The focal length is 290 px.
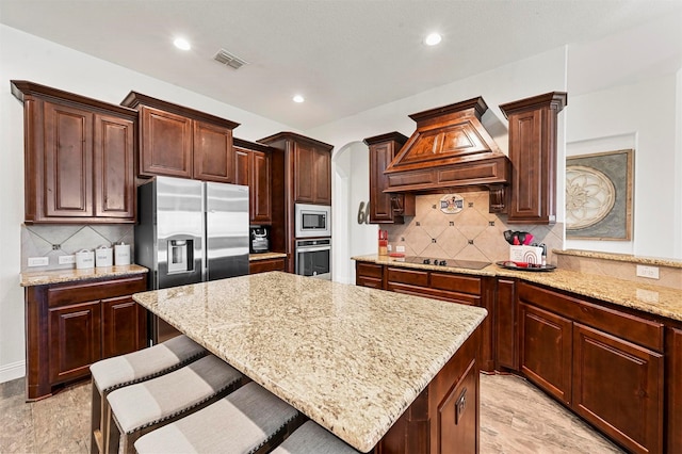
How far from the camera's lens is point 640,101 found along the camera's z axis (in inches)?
135

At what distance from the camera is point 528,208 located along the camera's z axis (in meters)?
2.75

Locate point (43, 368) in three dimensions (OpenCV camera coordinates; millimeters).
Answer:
(-2309, 1095, 2227)

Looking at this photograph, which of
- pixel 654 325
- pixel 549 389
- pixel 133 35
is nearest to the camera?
pixel 654 325

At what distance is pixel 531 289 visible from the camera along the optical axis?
2361mm

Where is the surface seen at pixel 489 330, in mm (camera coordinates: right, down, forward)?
(1359, 950, 2625)

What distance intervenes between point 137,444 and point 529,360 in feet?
8.85

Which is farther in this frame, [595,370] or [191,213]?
[191,213]

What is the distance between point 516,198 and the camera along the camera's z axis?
2.82m

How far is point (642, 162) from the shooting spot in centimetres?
343

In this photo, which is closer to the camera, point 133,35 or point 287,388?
point 287,388

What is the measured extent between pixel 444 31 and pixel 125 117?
10.4 ft

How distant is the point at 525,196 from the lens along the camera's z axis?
2.76 m

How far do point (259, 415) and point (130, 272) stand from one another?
7.52 feet

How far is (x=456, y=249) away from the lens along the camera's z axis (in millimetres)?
3455

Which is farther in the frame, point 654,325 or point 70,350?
point 70,350

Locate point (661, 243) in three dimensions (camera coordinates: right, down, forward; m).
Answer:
(3.71, 0.19, 3.33)

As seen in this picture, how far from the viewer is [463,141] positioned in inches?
116

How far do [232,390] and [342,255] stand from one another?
471cm

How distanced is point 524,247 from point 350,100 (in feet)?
9.57

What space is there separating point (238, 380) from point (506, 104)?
317 cm

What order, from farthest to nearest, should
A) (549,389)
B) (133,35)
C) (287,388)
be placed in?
(133,35) → (549,389) → (287,388)

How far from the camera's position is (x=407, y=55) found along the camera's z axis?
9.88ft
